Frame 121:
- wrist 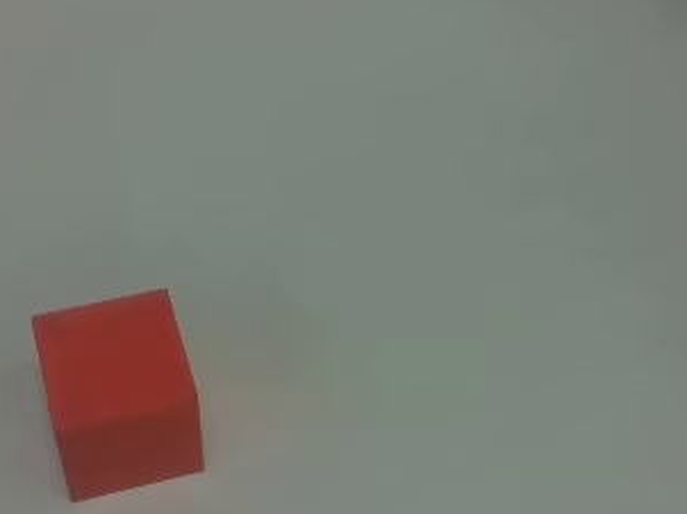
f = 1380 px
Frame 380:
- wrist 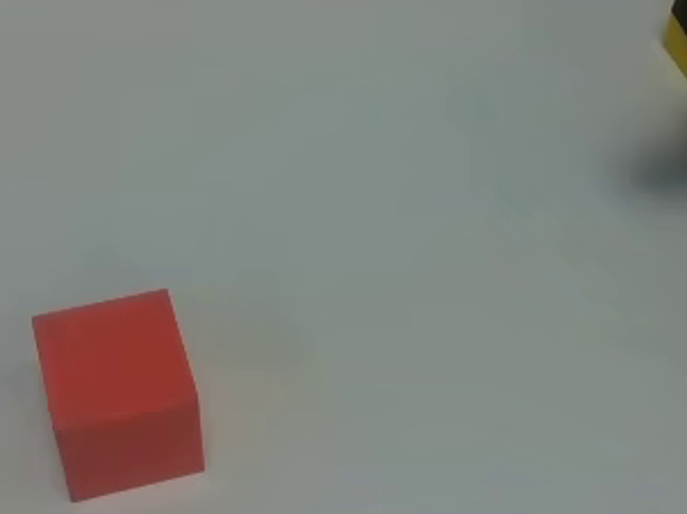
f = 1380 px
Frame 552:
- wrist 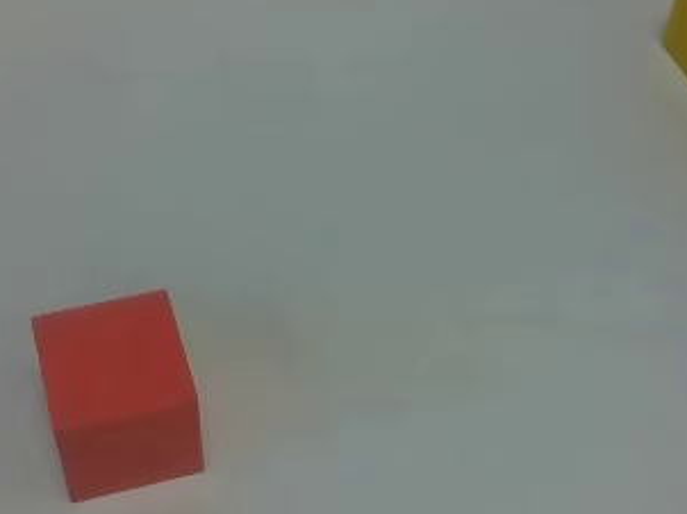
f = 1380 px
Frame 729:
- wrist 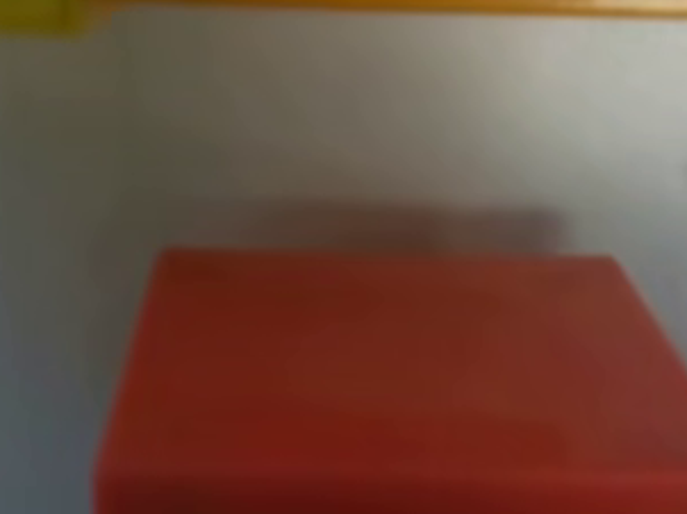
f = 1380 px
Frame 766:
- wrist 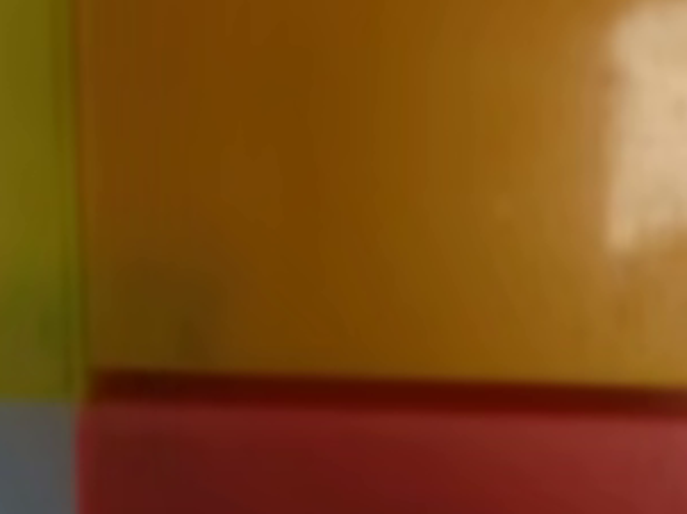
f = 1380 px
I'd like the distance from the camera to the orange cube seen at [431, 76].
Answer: Approximately 7.4 centimeters.
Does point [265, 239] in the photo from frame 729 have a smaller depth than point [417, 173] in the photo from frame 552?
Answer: Yes.
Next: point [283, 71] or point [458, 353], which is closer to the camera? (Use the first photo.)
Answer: Point [458, 353].
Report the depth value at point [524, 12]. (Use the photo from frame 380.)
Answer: Approximately 54.1 centimeters.
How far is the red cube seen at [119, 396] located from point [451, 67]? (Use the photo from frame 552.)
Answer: Approximately 20.7 centimeters.
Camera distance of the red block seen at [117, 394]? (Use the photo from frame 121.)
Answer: Approximately 37.9 centimeters.
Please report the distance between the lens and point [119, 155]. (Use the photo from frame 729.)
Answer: Approximately 12.5 centimeters.
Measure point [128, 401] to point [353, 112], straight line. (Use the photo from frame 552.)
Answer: Approximately 17.0 centimeters.
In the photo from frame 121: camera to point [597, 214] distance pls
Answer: Approximately 47.6 centimeters.
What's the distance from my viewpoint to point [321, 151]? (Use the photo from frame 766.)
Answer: Approximately 7.5 centimeters.
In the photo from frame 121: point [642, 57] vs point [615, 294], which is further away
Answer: Point [642, 57].
